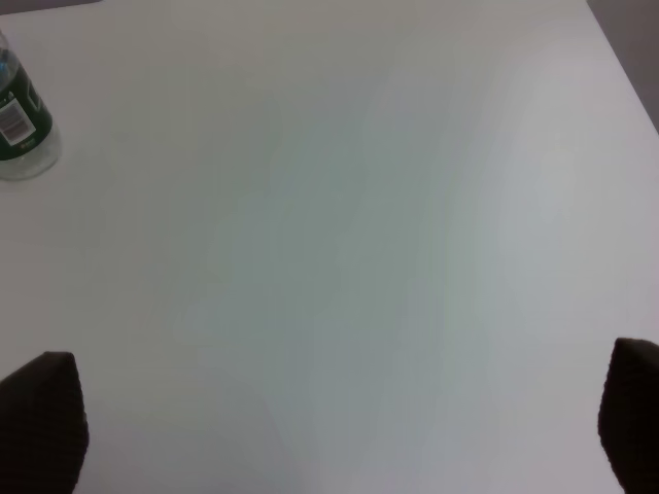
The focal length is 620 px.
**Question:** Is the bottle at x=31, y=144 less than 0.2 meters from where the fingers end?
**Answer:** No.

